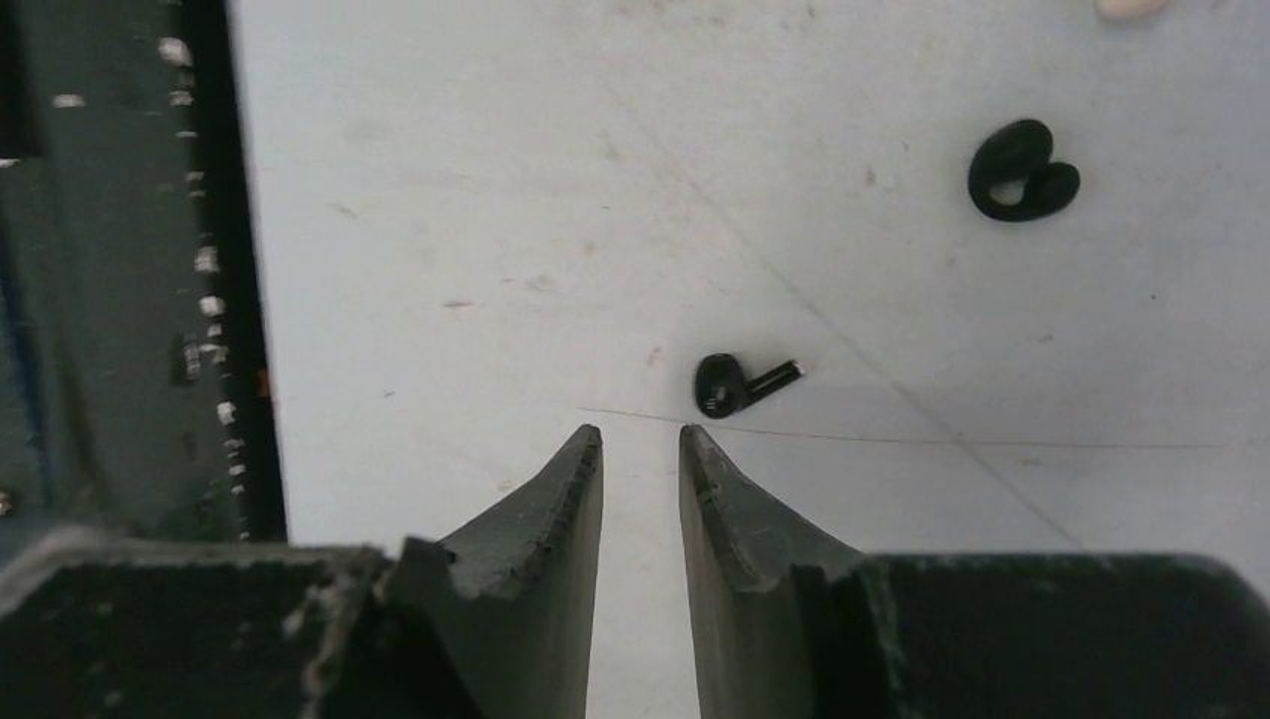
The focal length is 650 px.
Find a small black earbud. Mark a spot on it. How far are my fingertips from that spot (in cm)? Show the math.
Where the fingertips would meet: at (637, 438), depth ≈ 14.9 cm
Small black earbud: at (725, 393), depth ≈ 18.2 cm
Forward = object depth - fingertip depth = 18.2 - 14.9 = 3.3 cm
Right of the fingertips ≈ 2.5 cm
Down from the fingertips ≈ -0.9 cm
Distance = √(forward² + right² + down²) = √(3.3² + 2.5² + (-0.9)²) = 4.2 cm
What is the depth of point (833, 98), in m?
0.164
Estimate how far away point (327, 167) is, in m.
0.173
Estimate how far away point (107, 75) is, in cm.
16.6
